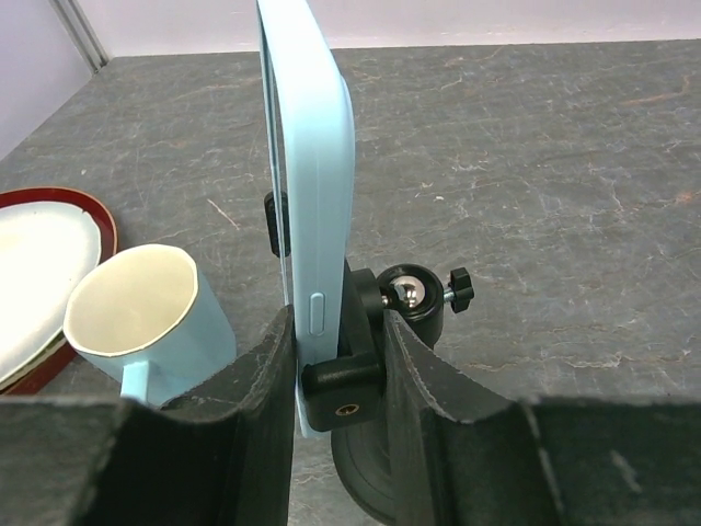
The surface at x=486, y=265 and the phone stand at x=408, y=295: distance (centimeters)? approx 24.5 cm
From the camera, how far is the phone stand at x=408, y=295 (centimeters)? It's about 15.8 cm away.
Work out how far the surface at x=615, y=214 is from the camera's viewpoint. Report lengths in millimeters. Somewhere near 402 mm.
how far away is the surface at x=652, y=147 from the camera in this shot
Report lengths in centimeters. Its depth is about 45.6 cm.
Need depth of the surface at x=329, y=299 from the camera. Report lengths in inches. Maybe 4.2 in.
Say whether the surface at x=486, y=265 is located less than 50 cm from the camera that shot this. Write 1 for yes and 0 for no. 1
